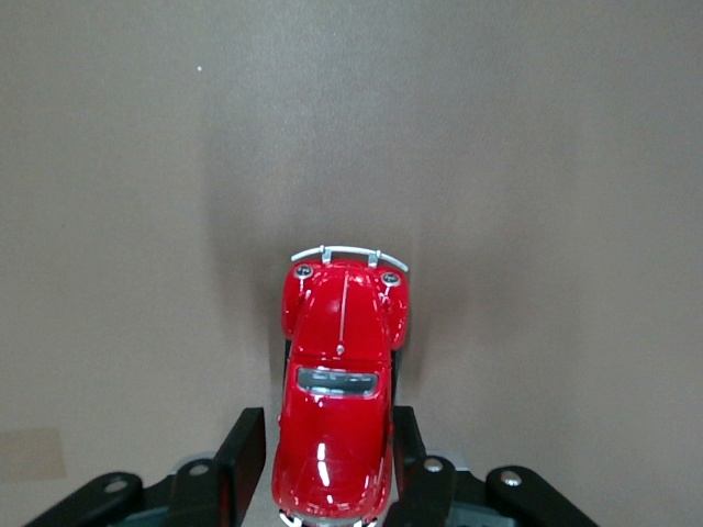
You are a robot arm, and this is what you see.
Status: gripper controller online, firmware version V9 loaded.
Need depth of point (x=224, y=410) from the camera. Give it in centimetres. Answer: About 17.2 cm from the camera.
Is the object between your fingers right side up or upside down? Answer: It is right side up, with its roof and hood facing me.
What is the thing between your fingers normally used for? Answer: It is a toy car, normally used for play or display.
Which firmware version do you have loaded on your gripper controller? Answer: Version V9.
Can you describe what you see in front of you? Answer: I see a shiny red toy car between the two black fingers of my gripper. Behind it is a plain greyish-beige surface with soft shadows, and a faint tan patch is at the lower left.
Camera distance of the toy at (x=337, y=351)? Give it in centimetres. Answer: Approximately 13.6 cm.
Kindly provide the distance between the toy at (x=337, y=351) and point (x=224, y=410). Give it in centimetres. Answer: Best guess: 6.7 cm.
